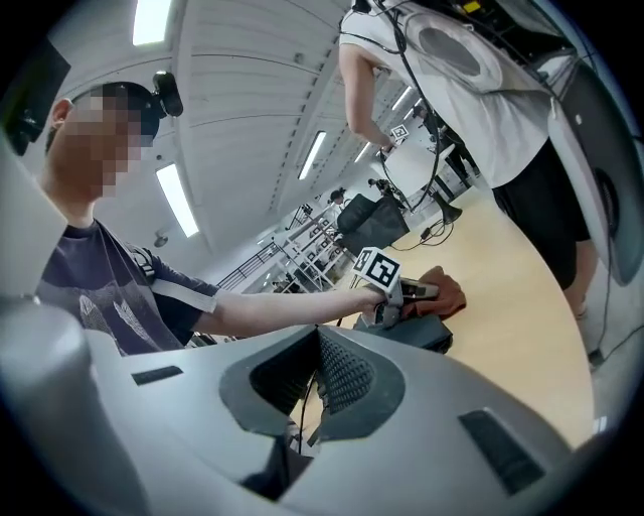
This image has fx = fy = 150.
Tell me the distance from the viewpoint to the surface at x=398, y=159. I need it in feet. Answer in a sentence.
The image puts the surface at x=398, y=159 at a depth of 1.6ft.
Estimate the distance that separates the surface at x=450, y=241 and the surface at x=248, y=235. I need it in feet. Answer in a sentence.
Measured in 3D, the distance from the surface at x=450, y=241 to the surface at x=248, y=235 is 12.9ft.
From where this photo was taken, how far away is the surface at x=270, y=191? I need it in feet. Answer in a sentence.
Judging by eye, the surface at x=270, y=191 is 11.0ft from the camera.
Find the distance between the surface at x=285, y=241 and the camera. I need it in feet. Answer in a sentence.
Seen from the camera, the surface at x=285, y=241 lies at a depth of 12.2ft.
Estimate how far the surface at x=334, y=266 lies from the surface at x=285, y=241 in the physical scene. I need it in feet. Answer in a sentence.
The direct distance between the surface at x=285, y=241 and the surface at x=334, y=266 works out to 4.6ft.
